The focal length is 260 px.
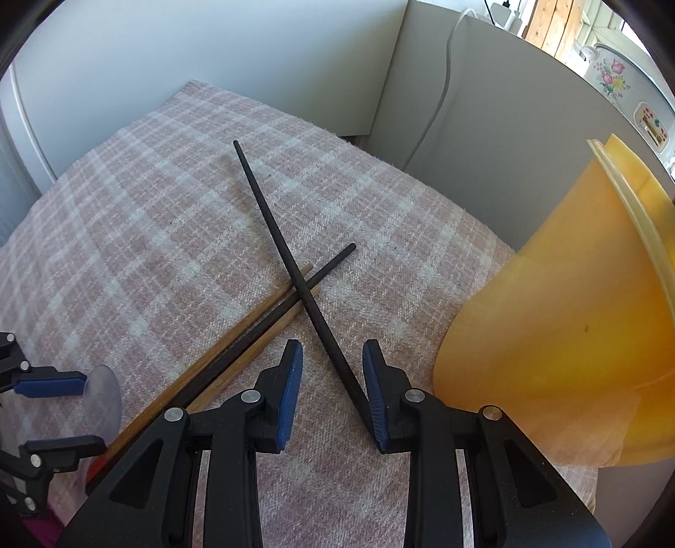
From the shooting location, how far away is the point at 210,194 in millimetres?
169

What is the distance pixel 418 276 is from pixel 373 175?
97 millimetres

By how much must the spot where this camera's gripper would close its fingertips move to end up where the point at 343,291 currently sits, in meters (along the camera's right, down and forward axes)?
(0.005, -0.030, 0.020)

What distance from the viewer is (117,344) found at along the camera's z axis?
0.109 meters

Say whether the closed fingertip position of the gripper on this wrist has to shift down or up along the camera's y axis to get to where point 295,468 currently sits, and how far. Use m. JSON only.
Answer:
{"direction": "down", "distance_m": 0.054}

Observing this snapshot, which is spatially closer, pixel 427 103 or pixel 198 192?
pixel 198 192

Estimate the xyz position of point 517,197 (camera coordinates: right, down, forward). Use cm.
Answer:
(21.9, -9.9, 24.1)

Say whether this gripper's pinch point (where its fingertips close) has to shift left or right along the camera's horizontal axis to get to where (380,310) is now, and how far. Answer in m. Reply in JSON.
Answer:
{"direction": "right", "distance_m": 0.026}

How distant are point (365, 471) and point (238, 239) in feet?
0.497

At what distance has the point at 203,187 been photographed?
0.562 feet

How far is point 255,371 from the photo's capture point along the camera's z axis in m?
0.121

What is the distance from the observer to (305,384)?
0.399ft

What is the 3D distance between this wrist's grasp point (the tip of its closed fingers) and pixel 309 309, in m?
0.026

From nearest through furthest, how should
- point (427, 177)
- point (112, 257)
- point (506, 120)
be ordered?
point (112, 257) < point (506, 120) < point (427, 177)

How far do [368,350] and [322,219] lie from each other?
0.097m

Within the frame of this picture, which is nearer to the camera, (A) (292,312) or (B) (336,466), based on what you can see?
(B) (336,466)

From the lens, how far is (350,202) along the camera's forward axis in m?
0.183

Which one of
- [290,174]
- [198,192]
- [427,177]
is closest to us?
[198,192]

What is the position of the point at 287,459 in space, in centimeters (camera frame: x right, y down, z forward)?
(-2.2, 8.6, 10.2)

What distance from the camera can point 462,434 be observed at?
0.061 metres

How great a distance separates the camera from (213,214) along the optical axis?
0.528 feet

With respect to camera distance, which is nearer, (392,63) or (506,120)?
(506,120)

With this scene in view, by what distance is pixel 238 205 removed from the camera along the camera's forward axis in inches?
6.60

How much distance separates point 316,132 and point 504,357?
0.239m

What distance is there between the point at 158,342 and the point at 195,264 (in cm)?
5.2

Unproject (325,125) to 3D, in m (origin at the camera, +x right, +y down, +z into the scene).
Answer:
(-0.014, -0.289, 0.422)

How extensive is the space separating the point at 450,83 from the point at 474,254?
26.7cm
